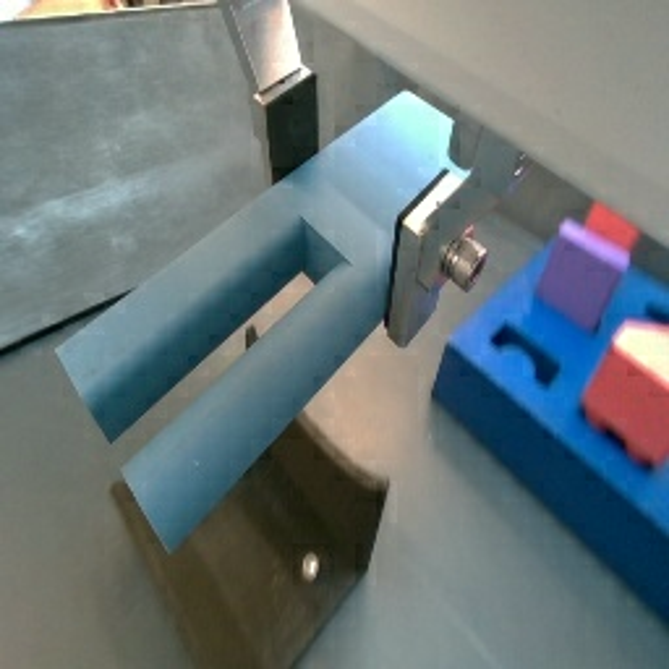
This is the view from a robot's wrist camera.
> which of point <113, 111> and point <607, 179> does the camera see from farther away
Point <113, 111>
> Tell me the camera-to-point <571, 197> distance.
49.4cm
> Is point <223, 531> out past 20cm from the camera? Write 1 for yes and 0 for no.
1
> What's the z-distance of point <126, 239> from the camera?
39.2cm
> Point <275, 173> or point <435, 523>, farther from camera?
Point <435, 523>
